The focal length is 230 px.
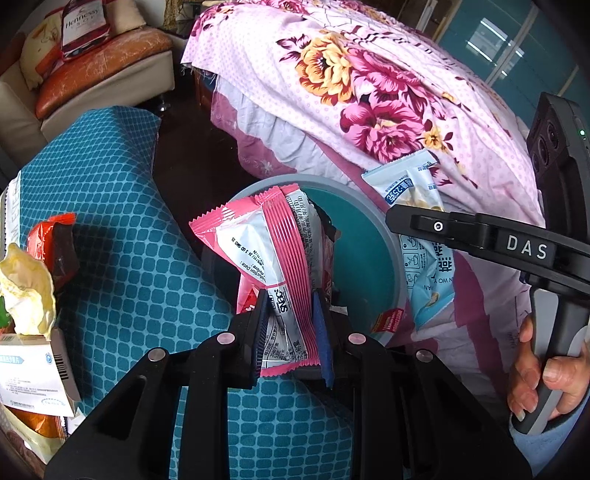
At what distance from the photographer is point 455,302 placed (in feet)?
0.967

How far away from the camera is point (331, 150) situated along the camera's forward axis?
34.8cm

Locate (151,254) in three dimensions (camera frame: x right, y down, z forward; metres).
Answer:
(-0.106, 0.011, 0.152)

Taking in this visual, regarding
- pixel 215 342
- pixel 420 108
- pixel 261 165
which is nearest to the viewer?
pixel 215 342

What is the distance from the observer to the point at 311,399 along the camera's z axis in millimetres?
136

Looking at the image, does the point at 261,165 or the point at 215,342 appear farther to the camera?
the point at 261,165

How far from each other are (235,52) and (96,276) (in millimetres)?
463

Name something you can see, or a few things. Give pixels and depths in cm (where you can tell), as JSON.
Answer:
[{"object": "teal cloth", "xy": [121, 266], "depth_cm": 14.5}, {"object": "pink snack wrapper", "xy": [273, 251], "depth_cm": 10.9}, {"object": "floral bed cover", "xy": [369, 92], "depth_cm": 24.0}, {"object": "yellow wrapper", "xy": [25, 295]}, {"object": "white box", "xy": [33, 373]}, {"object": "blue wrapper", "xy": [424, 259], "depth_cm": 13.9}]

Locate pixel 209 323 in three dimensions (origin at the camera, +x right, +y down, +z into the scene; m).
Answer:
(-0.055, 0.057, 0.143)

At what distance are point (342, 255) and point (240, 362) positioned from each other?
323mm

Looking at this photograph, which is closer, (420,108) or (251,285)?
(251,285)

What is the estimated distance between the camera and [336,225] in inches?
13.25

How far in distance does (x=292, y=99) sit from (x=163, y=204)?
0.256 metres

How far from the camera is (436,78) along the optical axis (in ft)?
0.816

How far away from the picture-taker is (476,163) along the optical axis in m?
0.200

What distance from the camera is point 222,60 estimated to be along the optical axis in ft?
1.236

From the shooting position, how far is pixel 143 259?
0.492 ft

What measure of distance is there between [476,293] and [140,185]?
1.504 ft
